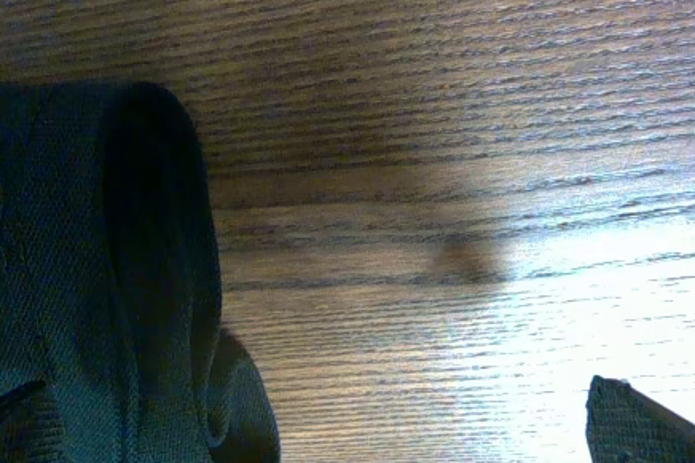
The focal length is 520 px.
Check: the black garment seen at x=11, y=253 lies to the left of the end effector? yep
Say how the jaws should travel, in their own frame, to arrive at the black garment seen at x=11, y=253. left 55 mm; up 26 mm; forward 12 mm
